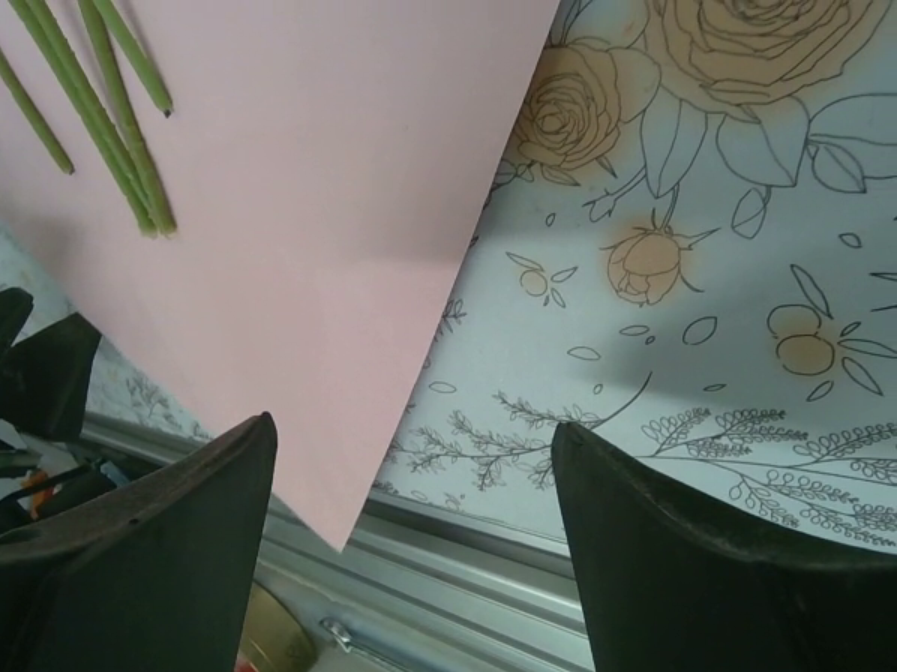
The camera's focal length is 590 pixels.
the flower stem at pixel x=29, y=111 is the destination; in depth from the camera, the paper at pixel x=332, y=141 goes farther
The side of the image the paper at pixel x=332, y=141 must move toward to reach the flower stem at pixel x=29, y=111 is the left.
